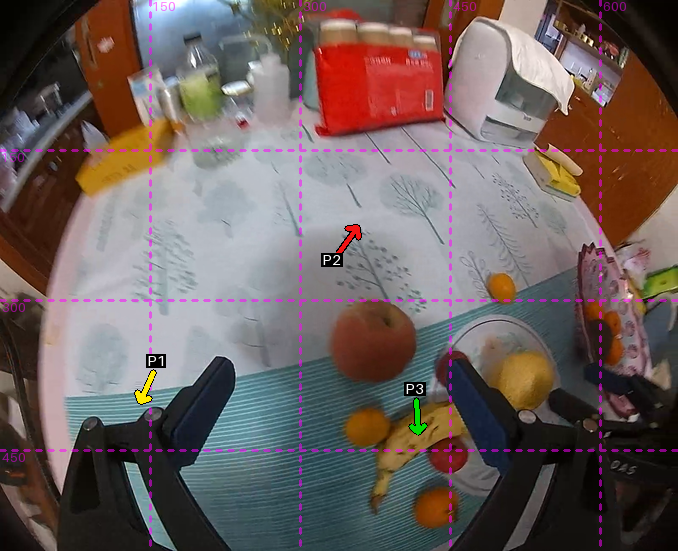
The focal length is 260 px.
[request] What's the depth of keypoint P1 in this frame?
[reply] 17.9 centimetres.
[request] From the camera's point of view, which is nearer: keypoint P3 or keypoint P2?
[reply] Keypoint P3.
